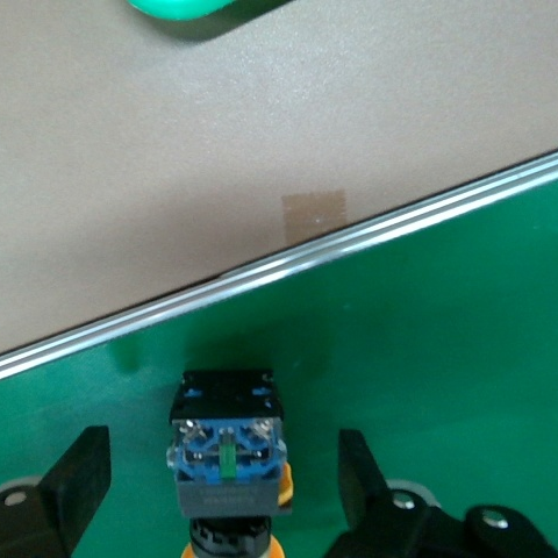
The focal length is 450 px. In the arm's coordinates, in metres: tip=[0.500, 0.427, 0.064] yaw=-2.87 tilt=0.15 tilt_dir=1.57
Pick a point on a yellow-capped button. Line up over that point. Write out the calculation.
Yellow-capped button: at (228, 457)
Spot straight below the gripper: (228, 444)
Error right in the picture ≈ 0.003 m
Error up in the picture ≈ 0.016 m, after correcting for the viewing angle (in raw pixels, the point is below the landing spot)
Picture right, in the arm's axes = (cos(yaw), sin(yaw)) = (cos(-2.87), sin(-2.87)) = (-0.963, -0.268)
Picture up, in the arm's axes = (-sin(yaw), cos(yaw)) = (0.268, -0.963)
Move = error right * picture right + error up * picture up = 0.003 * (-0.963, -0.268) + 0.016 * (0.268, -0.963) = (0.001, -0.016) m
New position = tip + move = (0.500, 0.427) + (0.001, -0.016) = (0.501, 0.411) m
Distance to move = sqrt(0.001^2 + (-0.016)^2) = 0.016 m
Already lined up (within 0.02 m)? 0.016 < 0.02, so yes
